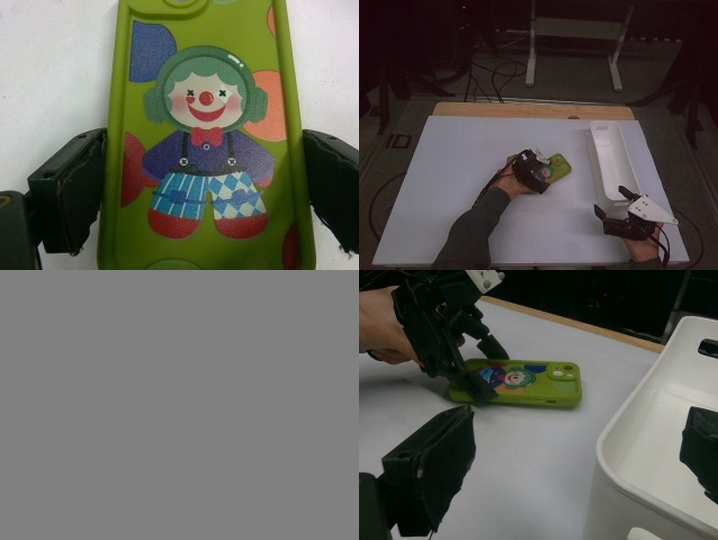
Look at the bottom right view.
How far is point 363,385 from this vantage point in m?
0.314

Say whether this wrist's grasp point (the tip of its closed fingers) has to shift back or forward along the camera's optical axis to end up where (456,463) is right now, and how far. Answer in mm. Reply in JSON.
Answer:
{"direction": "back", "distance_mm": 33}

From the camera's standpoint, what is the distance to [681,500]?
19.2 centimetres

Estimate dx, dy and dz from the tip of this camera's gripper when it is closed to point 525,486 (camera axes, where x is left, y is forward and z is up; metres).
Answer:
(0.026, 0.090, -0.061)

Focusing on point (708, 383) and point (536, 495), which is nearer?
point (536, 495)

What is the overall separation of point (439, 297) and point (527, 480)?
7.27 inches

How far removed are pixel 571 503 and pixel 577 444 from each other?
2.48 inches

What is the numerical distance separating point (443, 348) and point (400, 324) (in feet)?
0.194

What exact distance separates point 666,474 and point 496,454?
0.511 ft

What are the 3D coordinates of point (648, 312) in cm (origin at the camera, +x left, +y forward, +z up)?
(-92.8, 198.0, 77.6)

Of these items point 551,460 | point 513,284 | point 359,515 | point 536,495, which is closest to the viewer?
point 359,515

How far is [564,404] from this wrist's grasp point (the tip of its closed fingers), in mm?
164

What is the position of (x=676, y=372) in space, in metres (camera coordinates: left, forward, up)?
(-0.180, 0.306, 0.043)

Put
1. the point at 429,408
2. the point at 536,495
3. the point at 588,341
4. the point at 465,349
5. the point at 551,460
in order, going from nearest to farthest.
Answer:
1. the point at 536,495
2. the point at 551,460
3. the point at 429,408
4. the point at 465,349
5. the point at 588,341

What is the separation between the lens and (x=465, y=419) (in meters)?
0.085

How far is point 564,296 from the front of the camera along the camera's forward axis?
1606 mm

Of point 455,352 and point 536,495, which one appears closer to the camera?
point 536,495

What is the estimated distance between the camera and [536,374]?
30.2 centimetres

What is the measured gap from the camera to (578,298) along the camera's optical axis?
161.7 centimetres

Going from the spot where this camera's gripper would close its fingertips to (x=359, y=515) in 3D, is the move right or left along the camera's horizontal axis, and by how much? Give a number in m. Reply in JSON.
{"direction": "left", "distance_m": 0.052}

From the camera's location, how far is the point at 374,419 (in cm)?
26.5

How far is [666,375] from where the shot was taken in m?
0.308

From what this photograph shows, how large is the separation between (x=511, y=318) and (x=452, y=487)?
19.66 inches

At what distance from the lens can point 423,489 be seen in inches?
2.50

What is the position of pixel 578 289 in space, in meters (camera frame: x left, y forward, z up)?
(-0.261, 1.564, 0.748)

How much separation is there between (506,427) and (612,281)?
1999 mm
